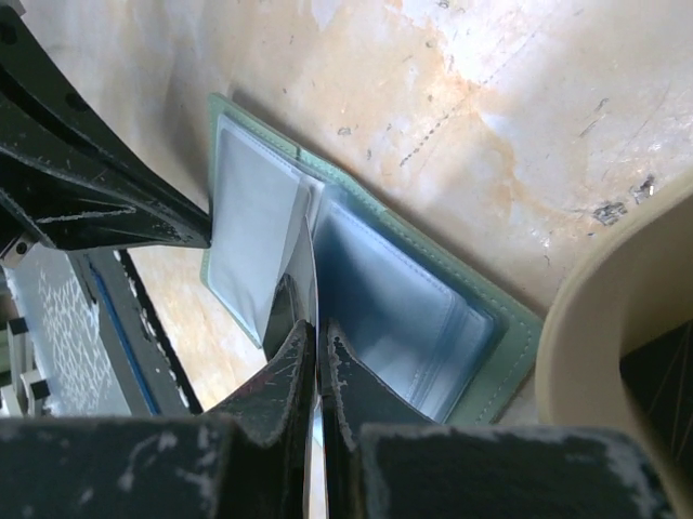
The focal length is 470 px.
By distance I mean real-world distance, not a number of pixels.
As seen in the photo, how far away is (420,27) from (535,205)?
5.7 cm

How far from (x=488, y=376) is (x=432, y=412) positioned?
2.3 cm

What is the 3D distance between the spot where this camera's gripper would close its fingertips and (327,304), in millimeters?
15

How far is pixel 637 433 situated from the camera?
0.088 meters

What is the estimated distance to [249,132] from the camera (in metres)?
0.182

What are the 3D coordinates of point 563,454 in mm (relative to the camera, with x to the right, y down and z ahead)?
(15, 14, 33)

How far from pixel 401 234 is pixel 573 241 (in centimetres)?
4.8

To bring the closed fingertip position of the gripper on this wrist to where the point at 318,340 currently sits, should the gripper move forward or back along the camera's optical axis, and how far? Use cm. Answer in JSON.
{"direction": "back", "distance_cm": 2.4}

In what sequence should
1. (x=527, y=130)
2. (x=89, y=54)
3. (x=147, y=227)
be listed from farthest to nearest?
(x=89, y=54) > (x=147, y=227) > (x=527, y=130)

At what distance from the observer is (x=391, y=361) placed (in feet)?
0.485

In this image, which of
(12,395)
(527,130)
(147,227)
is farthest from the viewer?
(12,395)

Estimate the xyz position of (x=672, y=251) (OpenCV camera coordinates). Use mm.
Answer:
(45, -1, 66)

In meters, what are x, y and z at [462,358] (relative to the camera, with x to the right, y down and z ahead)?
(0.032, 0.027, 0.129)

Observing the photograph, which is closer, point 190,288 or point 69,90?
point 69,90

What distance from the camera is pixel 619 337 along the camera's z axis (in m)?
0.085

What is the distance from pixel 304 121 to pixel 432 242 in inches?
2.70

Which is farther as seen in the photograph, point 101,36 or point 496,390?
point 101,36

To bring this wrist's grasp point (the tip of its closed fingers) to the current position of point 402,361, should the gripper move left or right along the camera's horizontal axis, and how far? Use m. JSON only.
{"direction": "right", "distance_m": 0.026}

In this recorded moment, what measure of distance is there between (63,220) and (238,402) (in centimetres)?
17.7

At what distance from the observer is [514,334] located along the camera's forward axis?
121 mm

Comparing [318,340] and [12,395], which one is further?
[12,395]

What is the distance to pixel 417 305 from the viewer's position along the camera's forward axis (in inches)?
5.37

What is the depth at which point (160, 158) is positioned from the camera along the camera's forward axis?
26.4 centimetres

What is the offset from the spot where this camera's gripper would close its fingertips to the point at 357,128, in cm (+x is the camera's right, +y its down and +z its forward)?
(1.2, -6.4, 0.3)

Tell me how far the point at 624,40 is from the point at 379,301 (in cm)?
8.9

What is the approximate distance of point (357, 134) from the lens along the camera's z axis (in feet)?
0.498

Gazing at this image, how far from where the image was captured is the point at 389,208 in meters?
0.146
